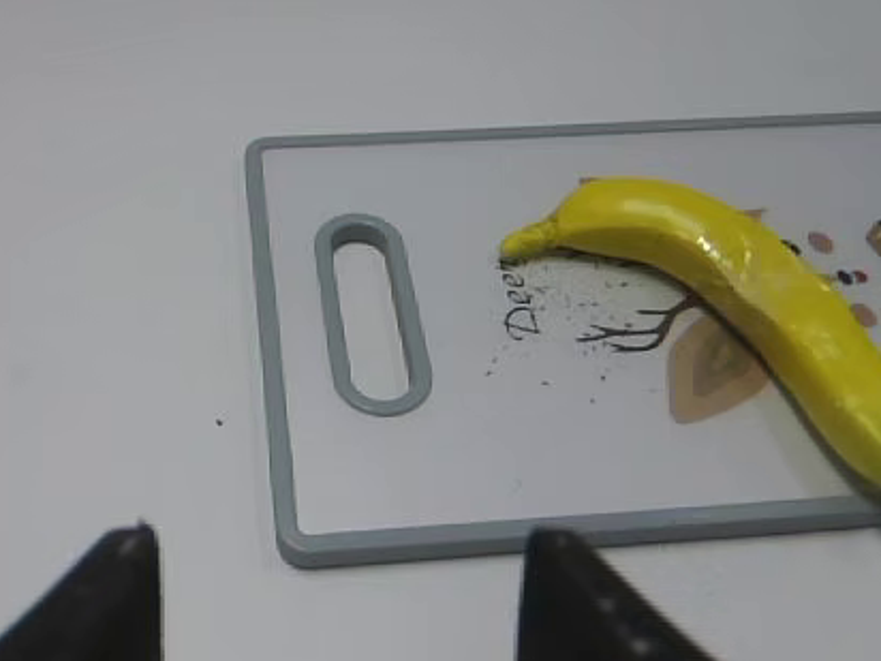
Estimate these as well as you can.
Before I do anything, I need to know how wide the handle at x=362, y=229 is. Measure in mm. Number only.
40
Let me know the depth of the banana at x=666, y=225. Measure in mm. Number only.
448
